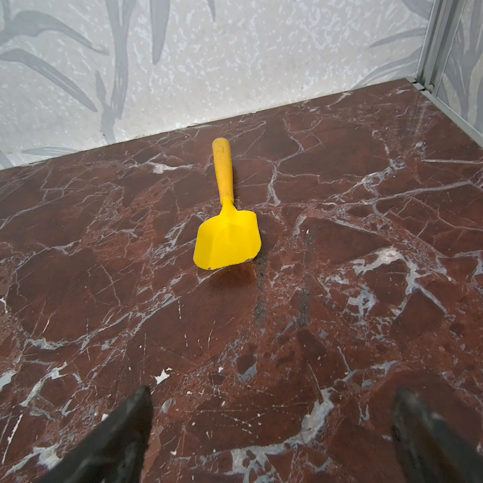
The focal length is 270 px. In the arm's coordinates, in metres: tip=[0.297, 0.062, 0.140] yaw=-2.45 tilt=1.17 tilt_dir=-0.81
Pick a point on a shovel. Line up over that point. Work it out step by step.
Shovel: at (226, 226)
Going straight down, the gripper lands at: (296, 444)
Gap right in the picture ≈ -0.065 m
Gap up in the picture ≈ 0.194 m
Picture right, in the arm's axes = (cos(yaw), sin(yaw)) = (cos(-2.45), sin(-2.45)) = (-0.770, -0.638)
Picture up, in the arm's axes = (-sin(yaw), cos(yaw)) = (0.638, -0.770)
Move = gap right · picture right + gap up · picture up = -0.065 · (-0.770, -0.638) + 0.194 · (0.638, -0.770) = (0.174, -0.108) m
Target = tip + move = (0.297, 0.062) + (0.174, -0.108) = (0.471, -0.046) m
Distance to move = √(0.174² + (-0.108)²) = 0.205 m
Lined up before moving (within 0.02 m)? 0.205 ≥ 0.02, so no
